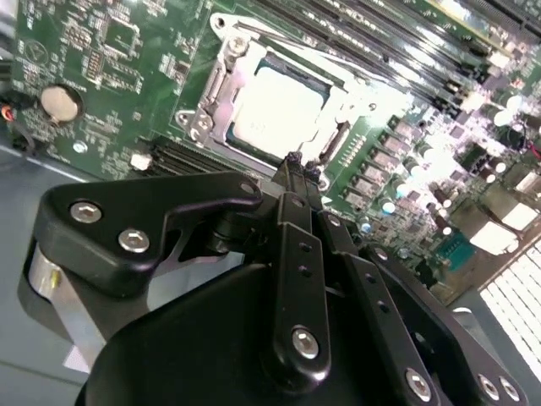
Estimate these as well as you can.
- line length the spot at pixel (395, 216) to the spot at pixel (73, 74) (cm): 21.5
- the spot at pixel (294, 125) / the spot at pixel (158, 122) distance (cm): 8.1
- depth at the spot at pixel (399, 67) (cm): 17.8
- lens-to-spot at pixel (270, 188) distance (cm): 13.3
- the spot at pixel (395, 216) vs the spot at pixel (294, 125) nearer camera: spot at pixel (294, 125)
- Euclidean distance the spot at pixel (270, 188) to the spot at pixel (399, 67) (cm): 10.6
- the spot at pixel (73, 74) z distance from camera (cm): 18.6
